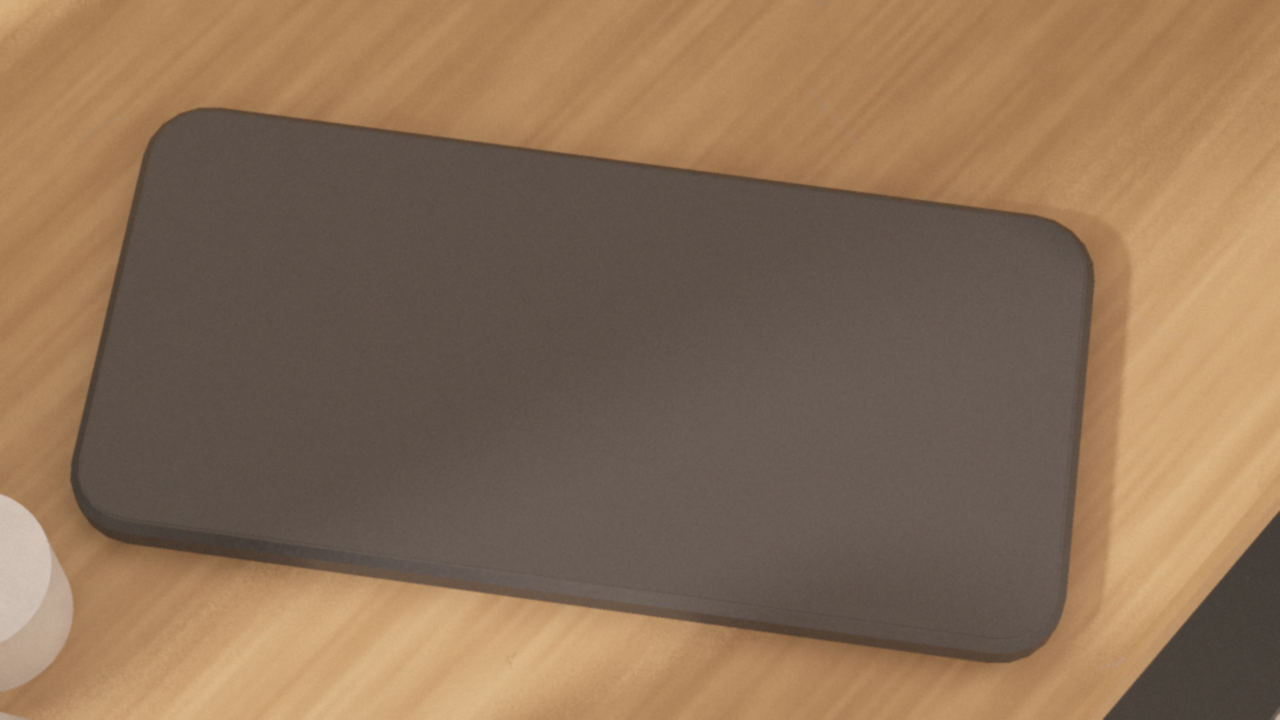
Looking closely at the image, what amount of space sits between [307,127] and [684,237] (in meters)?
0.067

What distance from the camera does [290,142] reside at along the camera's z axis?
0.504 meters

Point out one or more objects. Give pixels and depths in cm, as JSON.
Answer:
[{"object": "phone", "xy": [593, 384], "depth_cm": 48.7}]

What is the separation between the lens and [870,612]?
472 mm

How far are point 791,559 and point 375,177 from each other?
96mm

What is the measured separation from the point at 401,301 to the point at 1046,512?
0.364ft

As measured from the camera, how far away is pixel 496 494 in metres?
0.479

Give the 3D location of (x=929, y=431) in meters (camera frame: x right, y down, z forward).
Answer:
(0.047, 0.012, 0.484)

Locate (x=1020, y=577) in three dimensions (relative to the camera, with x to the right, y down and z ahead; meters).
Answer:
(0.060, 0.035, 0.475)

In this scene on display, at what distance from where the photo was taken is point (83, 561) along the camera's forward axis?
1.584ft

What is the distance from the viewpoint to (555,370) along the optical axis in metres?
0.488

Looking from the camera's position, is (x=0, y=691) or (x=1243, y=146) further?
(x=1243, y=146)

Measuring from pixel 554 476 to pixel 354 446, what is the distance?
0.033 m

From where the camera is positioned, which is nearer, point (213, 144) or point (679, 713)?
point (679, 713)

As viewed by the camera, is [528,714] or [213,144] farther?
[213,144]

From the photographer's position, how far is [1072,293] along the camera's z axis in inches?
19.47

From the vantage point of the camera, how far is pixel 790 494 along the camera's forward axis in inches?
18.89

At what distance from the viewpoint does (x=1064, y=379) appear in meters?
0.488
